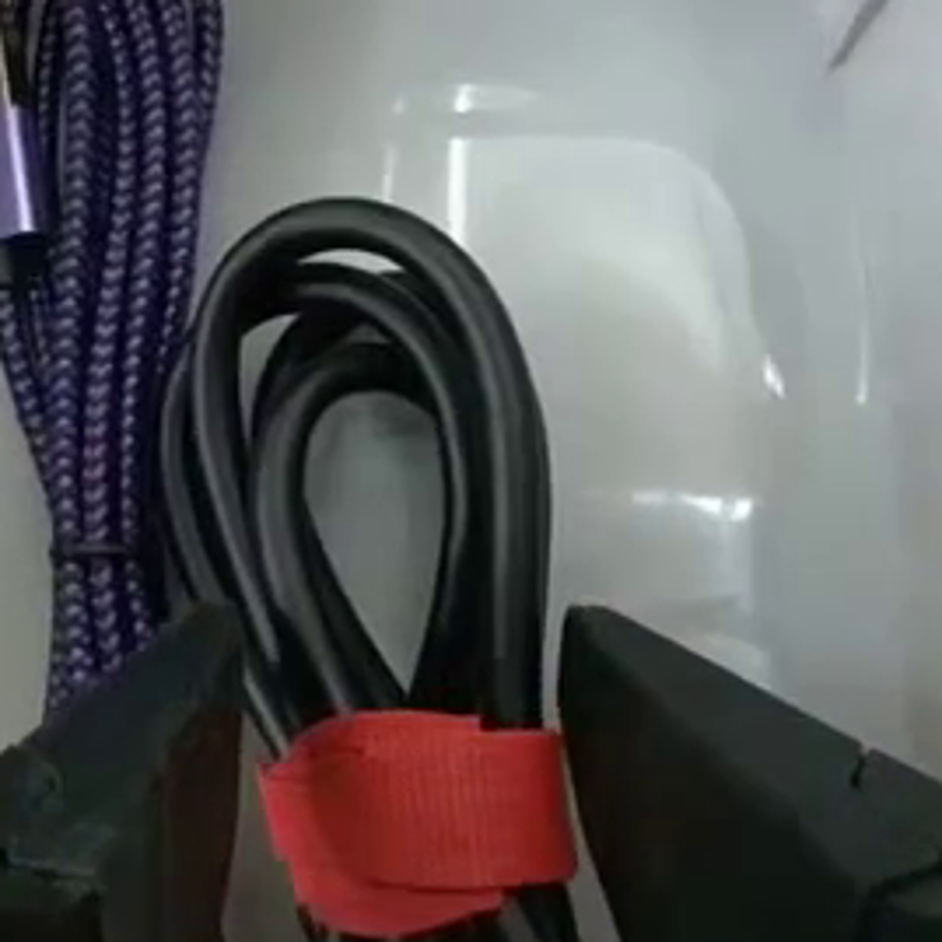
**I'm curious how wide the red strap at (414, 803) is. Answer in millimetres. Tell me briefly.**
The estimated width of the red strap at (414, 803) is 18 mm.

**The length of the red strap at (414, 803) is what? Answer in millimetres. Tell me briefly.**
A ruler laid along the red strap at (414, 803) would read about 26 mm.

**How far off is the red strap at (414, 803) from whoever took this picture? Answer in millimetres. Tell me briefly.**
In camera coordinates, the red strap at (414, 803) has a depth of 98 mm.

